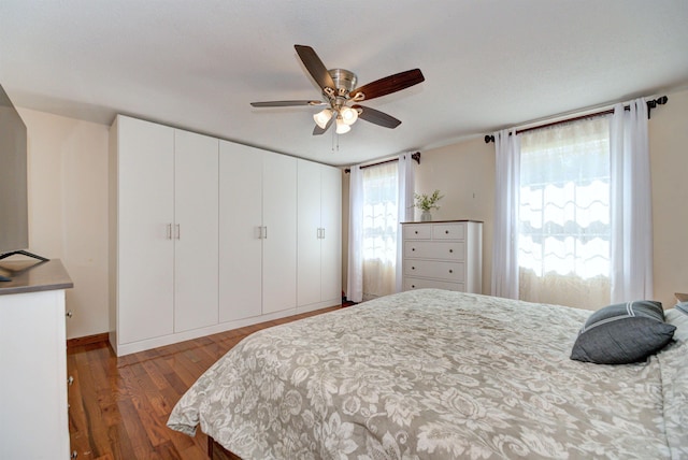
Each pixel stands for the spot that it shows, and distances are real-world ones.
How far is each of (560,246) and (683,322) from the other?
1845mm

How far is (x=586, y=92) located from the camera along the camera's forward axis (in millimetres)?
2395

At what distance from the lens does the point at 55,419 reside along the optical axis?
45.8 inches

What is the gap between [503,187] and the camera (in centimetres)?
317

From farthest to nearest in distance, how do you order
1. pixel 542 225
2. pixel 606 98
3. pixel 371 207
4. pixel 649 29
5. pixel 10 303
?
pixel 371 207 > pixel 542 225 > pixel 606 98 > pixel 649 29 > pixel 10 303

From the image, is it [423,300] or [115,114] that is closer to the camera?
[423,300]

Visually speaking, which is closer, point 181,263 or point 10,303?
point 10,303

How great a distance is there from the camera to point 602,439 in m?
0.70

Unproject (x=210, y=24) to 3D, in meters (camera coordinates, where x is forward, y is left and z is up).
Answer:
(1.63, 0.75, 1.16)

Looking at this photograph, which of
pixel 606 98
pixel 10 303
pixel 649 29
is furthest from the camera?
pixel 606 98

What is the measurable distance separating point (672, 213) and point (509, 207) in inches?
46.7

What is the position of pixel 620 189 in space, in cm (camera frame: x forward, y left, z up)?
(252, -242, 35)

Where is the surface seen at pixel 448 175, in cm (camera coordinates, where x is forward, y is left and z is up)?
(382, -138, 72)

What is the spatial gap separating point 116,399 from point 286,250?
2371 millimetres

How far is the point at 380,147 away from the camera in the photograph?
3.91 m

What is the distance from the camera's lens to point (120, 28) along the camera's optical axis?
1.66 meters

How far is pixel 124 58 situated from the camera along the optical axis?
194 centimetres

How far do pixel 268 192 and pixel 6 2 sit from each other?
8.54 ft

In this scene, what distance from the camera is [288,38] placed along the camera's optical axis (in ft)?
5.72

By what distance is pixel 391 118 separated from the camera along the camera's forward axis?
2.24 metres

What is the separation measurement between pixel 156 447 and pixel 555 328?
226 cm

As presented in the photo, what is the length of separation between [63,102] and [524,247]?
15.3 feet

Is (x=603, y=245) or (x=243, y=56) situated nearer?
(x=243, y=56)
